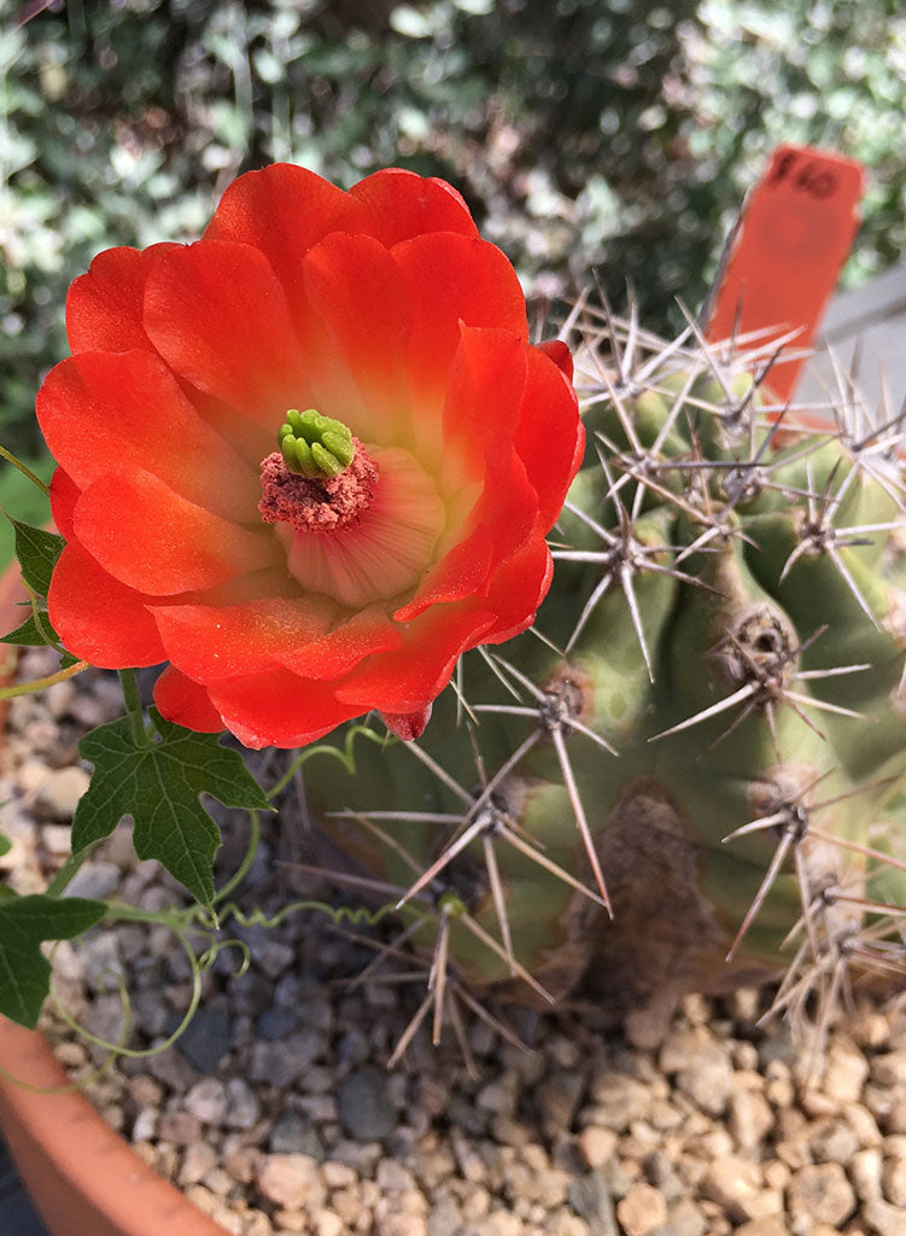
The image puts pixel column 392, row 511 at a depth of 240 mm.
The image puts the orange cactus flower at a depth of 226 mm.
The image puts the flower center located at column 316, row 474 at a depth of 230 mm.
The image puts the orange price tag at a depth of 388 mm.
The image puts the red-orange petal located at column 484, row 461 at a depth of 229 mm.
